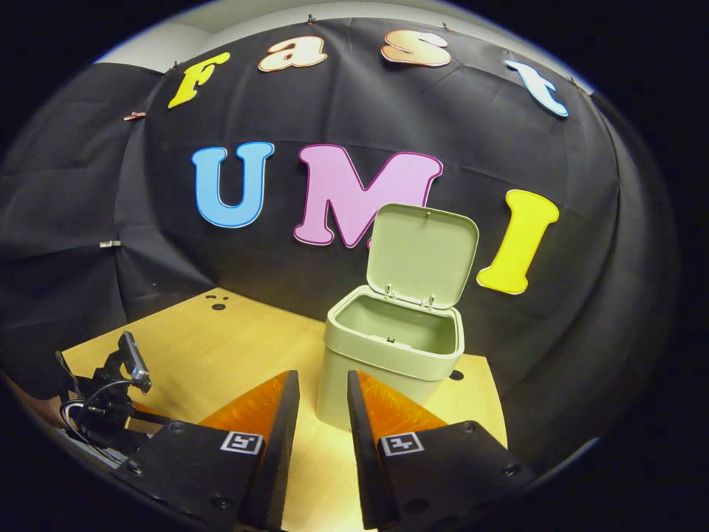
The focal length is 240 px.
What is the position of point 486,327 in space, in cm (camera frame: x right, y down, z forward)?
(39.9, 20.0, 60.3)

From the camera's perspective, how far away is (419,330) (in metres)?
0.458

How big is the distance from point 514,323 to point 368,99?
786 mm

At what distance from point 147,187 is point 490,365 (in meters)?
1.488

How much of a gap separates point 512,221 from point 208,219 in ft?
2.883

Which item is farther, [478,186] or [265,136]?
[265,136]

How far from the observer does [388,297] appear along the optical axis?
0.449 m

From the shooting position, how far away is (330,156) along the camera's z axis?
1.703 ft

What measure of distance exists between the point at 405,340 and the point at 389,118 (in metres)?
0.575

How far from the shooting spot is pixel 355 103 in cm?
45.1

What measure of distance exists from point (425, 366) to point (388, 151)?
0.495 metres

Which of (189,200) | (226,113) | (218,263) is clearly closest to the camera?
(226,113)

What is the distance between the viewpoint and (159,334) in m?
0.492

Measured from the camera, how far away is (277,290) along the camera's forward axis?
0.774 metres

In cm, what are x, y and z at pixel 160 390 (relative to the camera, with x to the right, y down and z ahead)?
(-40.8, 30.8, 30.7)

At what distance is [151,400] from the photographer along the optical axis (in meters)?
0.268

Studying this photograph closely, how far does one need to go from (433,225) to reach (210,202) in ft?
2.128

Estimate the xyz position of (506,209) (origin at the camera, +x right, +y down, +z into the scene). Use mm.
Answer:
(364, -152, 461)

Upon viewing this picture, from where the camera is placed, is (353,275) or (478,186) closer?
(478,186)

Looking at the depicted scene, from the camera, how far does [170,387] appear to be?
0.329 m

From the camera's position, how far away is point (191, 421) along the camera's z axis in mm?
270

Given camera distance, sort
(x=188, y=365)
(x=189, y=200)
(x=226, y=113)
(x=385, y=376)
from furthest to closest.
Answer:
(x=189, y=200)
(x=226, y=113)
(x=188, y=365)
(x=385, y=376)
